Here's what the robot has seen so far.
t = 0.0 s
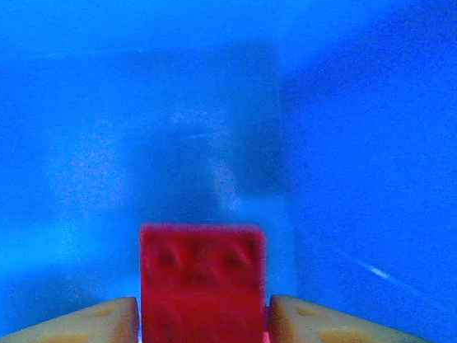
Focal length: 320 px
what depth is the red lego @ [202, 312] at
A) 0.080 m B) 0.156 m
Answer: A)
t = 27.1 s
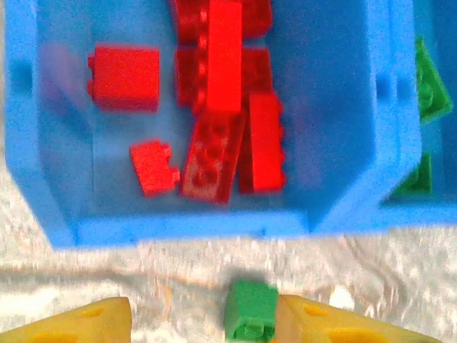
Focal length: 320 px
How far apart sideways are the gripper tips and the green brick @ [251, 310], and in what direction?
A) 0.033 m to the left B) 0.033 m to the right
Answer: B)
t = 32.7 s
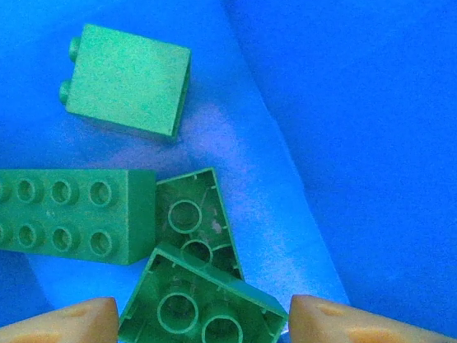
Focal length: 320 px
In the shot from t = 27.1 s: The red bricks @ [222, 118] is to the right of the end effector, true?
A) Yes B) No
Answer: A)
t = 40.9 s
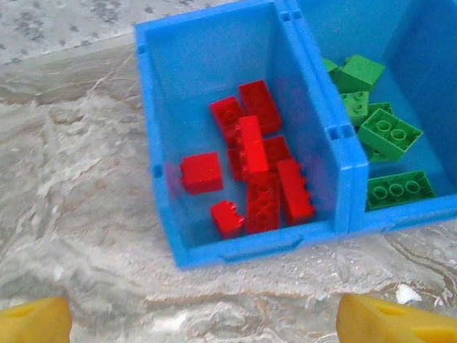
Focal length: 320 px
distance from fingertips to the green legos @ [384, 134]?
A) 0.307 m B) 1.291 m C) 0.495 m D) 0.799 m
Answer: A)
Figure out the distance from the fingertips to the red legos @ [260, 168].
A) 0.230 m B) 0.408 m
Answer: A)
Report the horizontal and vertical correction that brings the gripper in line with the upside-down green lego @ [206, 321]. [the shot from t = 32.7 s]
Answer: 0.001 m to the right, 0.008 m down.
